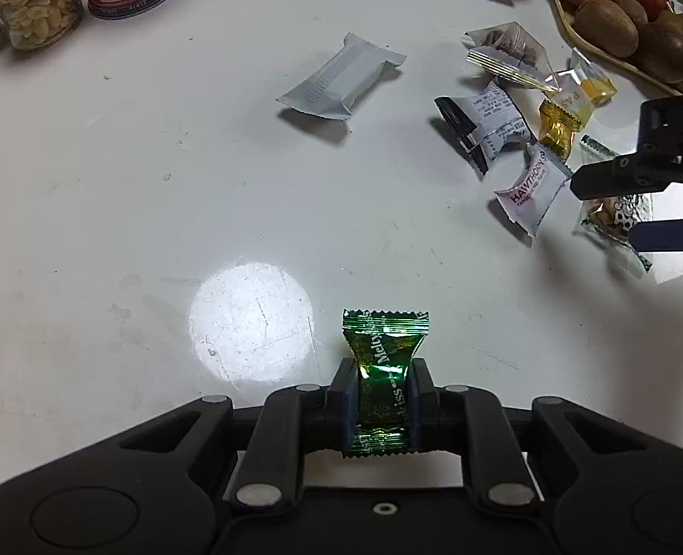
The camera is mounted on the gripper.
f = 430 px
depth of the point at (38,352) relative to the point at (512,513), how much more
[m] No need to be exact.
~0.12m

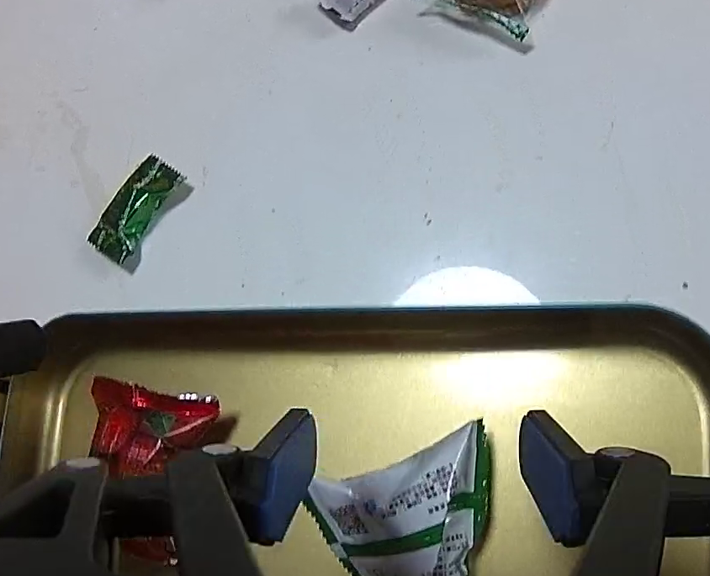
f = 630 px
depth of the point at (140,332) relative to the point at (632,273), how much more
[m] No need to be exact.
~0.04m

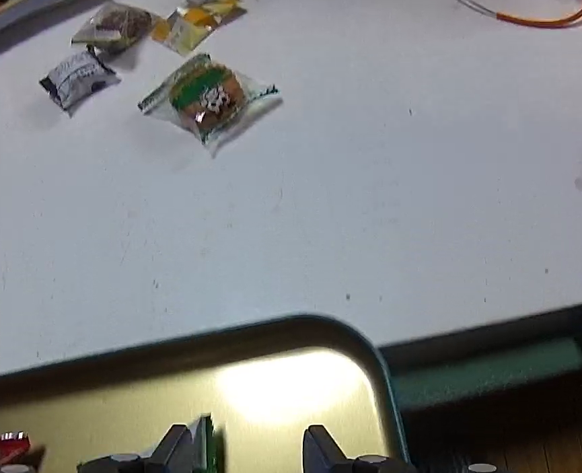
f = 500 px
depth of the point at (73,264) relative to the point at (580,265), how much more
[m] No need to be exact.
~0.05m

